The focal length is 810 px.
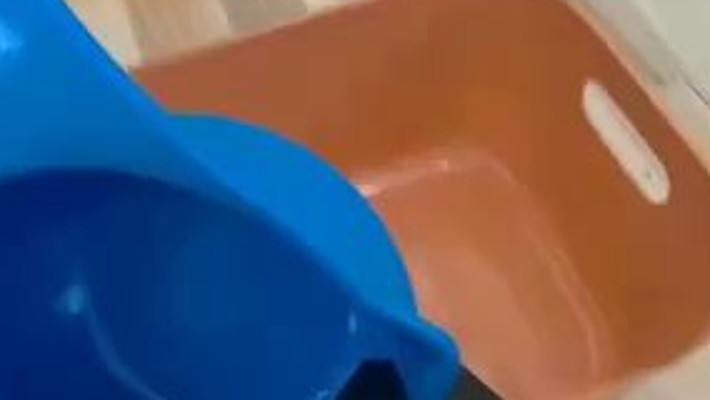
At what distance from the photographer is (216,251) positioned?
11.9 centimetres

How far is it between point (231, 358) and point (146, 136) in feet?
0.148

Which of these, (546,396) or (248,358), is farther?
(546,396)

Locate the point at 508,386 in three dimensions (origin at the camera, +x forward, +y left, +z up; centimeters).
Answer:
(26.6, -5.0, -6.2)

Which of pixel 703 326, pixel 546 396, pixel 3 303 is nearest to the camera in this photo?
pixel 3 303

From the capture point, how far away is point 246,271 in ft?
0.390

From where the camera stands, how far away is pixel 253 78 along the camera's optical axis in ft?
0.886

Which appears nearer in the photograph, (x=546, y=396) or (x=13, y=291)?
(x=13, y=291)

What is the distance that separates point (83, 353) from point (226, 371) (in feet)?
0.073

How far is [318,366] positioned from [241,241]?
0.022 meters

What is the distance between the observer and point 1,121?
0.091 m

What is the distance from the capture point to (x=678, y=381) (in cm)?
27.3

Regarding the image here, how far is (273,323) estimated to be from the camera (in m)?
0.120

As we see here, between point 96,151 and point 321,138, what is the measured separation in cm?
20.9

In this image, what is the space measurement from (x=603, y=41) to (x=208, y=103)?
127mm

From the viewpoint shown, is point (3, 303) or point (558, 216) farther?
point (558, 216)

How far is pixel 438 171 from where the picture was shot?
32.2cm

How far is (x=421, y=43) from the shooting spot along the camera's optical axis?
0.942ft

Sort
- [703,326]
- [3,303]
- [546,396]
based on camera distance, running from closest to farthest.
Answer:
[3,303] < [703,326] < [546,396]

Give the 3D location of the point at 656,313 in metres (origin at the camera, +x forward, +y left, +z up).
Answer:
(0.250, -0.092, -0.035)

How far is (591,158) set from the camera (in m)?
0.275

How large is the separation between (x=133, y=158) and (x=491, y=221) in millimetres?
228

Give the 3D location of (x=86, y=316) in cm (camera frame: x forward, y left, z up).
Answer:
(12.1, 4.1, -1.8)
